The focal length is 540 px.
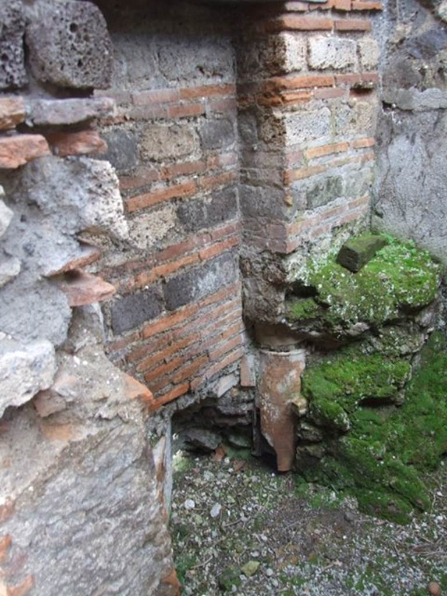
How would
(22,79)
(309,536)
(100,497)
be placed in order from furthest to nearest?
(309,536), (100,497), (22,79)

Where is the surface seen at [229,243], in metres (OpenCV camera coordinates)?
(0.03, -0.25, 2.48)

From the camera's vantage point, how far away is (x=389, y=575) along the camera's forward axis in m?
2.37

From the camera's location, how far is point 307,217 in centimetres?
246

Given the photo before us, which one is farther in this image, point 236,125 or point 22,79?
point 236,125

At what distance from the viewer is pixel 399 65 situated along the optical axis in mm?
2609

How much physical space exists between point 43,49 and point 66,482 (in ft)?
3.00

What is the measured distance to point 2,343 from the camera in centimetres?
111

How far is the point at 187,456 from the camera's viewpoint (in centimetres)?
317

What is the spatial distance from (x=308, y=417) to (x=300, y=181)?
3.85ft

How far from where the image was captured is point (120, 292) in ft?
6.62

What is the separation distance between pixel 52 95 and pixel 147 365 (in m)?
1.30

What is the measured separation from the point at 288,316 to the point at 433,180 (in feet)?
3.24

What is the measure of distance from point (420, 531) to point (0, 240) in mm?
2335

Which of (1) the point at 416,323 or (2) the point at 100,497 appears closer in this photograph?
(2) the point at 100,497

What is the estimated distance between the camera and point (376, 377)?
2635 millimetres

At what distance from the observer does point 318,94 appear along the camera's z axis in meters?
2.32

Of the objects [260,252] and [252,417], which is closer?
[260,252]

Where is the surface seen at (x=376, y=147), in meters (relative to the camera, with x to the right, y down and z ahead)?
(0.80, -0.78, 2.79)

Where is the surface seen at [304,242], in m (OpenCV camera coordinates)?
(0.38, -0.26, 2.49)

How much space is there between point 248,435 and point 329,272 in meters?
1.11

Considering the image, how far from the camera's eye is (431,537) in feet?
8.17

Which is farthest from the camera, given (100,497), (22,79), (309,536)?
(309,536)
